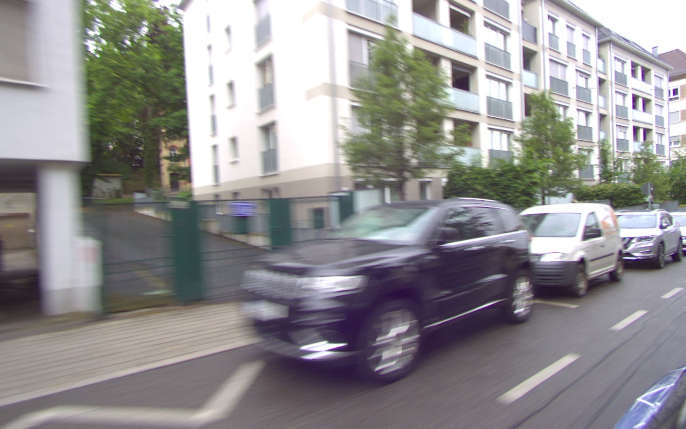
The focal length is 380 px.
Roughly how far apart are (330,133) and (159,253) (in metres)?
8.72

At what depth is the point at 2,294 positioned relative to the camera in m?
10.4

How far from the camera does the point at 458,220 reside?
17.2 ft

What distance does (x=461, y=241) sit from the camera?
4488 millimetres

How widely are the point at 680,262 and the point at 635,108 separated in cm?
2904

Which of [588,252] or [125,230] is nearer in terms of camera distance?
[125,230]

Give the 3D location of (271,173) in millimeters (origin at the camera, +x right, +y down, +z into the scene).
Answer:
(-3149, -1748, 16846)

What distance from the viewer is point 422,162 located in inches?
450

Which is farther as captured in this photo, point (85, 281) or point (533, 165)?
point (533, 165)

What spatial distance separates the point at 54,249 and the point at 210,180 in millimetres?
15625

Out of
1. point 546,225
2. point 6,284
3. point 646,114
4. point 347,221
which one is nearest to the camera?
point 347,221

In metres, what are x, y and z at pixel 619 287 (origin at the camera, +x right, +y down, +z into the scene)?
(5.74, 1.47, 7.98)

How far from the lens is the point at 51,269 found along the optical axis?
7386 mm

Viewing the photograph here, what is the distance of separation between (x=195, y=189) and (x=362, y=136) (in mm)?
17619

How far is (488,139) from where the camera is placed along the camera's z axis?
803 inches

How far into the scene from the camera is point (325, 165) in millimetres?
13741

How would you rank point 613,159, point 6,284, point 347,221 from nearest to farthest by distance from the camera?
point 347,221 → point 6,284 → point 613,159

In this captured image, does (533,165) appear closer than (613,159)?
Yes

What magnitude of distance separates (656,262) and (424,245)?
10723 millimetres

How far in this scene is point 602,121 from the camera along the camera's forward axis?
32.0 m

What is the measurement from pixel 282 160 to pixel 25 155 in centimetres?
965

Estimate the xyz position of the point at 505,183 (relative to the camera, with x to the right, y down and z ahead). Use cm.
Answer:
(629, -116, 1482)

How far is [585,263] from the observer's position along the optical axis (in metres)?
7.35
